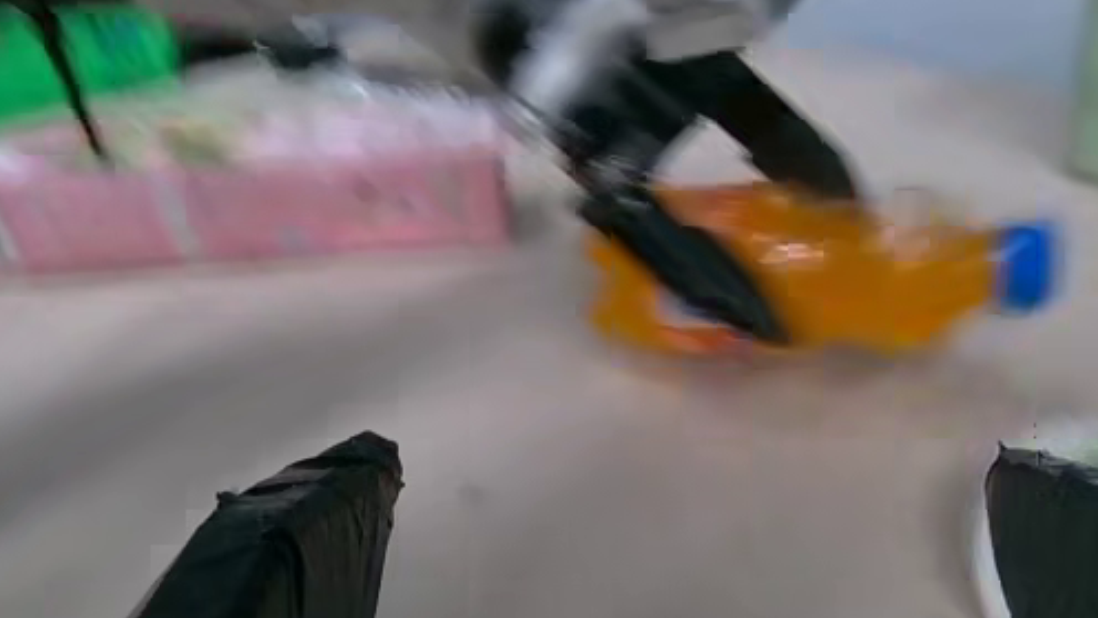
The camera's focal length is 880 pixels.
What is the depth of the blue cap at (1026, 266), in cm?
30.0
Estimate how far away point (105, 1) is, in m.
0.262
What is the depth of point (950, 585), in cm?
23.8
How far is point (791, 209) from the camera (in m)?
0.297
